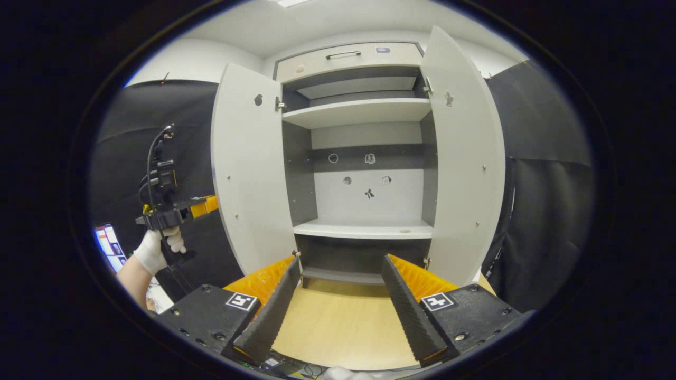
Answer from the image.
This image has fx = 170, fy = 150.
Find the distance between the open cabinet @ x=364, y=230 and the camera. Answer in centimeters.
Approx. 44.6 centimeters
